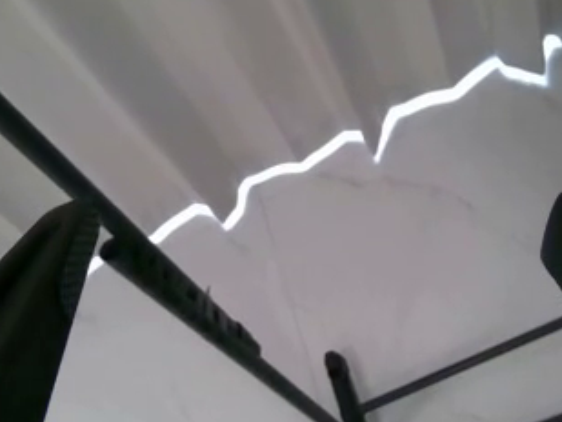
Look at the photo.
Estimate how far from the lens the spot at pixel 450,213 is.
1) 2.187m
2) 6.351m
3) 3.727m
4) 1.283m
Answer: 4) 1.283m
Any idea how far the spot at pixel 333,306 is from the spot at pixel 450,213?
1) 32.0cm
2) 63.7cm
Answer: 1) 32.0cm
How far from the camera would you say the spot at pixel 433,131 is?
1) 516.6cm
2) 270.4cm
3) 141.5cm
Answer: 3) 141.5cm
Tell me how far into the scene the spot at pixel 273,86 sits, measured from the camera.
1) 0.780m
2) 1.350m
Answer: 2) 1.350m
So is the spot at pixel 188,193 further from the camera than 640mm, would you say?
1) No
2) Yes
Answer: 2) Yes
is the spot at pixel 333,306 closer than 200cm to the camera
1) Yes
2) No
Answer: 1) Yes
